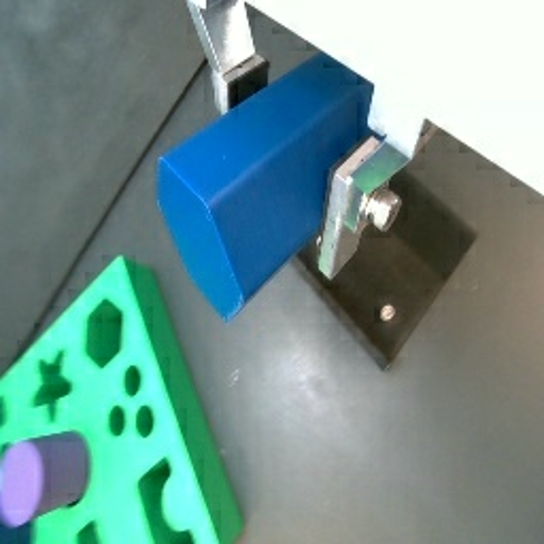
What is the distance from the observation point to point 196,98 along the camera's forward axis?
1.320ft

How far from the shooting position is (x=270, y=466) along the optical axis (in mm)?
310

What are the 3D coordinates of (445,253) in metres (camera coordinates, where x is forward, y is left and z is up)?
(0.270, -0.146, 0.012)

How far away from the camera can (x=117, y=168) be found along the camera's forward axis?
0.404m

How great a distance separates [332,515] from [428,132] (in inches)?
10.48

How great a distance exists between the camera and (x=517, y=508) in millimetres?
246

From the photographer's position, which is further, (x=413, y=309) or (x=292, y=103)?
(x=413, y=309)

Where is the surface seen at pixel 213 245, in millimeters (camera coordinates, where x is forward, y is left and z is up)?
(108, 17, 7)

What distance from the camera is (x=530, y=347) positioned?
0.259 metres

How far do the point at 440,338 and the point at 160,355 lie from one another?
253 millimetres

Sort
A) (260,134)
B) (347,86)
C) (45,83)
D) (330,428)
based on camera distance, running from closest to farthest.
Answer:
1. (260,134)
2. (347,86)
3. (330,428)
4. (45,83)

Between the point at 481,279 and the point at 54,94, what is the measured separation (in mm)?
450

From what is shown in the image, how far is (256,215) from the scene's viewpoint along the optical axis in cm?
11.0

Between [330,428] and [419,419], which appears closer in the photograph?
[419,419]

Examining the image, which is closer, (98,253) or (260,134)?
(260,134)

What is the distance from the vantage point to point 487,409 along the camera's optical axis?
261 mm

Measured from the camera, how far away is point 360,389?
295 millimetres

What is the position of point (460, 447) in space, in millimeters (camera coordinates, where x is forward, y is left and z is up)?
(263, -156, -104)

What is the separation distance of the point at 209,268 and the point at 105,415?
260 mm

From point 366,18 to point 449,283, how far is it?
25.5 cm

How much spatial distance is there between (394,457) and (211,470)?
0.161 m

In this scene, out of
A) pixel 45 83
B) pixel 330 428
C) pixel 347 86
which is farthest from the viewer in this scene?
pixel 45 83

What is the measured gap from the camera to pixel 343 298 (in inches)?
11.94
